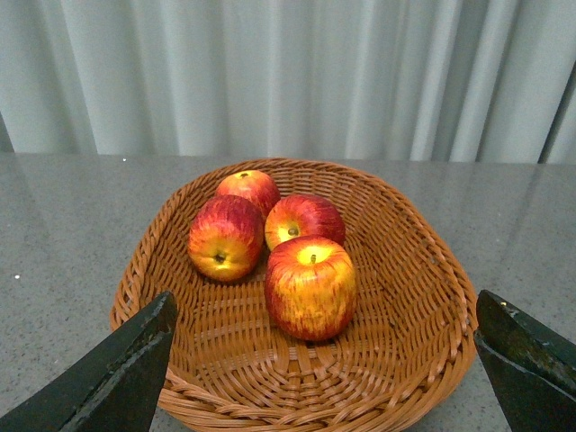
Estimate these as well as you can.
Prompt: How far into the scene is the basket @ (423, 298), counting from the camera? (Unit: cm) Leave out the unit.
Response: 26.5

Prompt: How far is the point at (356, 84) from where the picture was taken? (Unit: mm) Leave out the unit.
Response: 590

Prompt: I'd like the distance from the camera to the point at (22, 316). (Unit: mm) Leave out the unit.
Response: 299

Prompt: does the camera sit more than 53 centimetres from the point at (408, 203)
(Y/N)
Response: N

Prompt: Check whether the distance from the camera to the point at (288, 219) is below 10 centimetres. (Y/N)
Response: N

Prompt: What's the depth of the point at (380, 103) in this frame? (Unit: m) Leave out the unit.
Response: 0.617

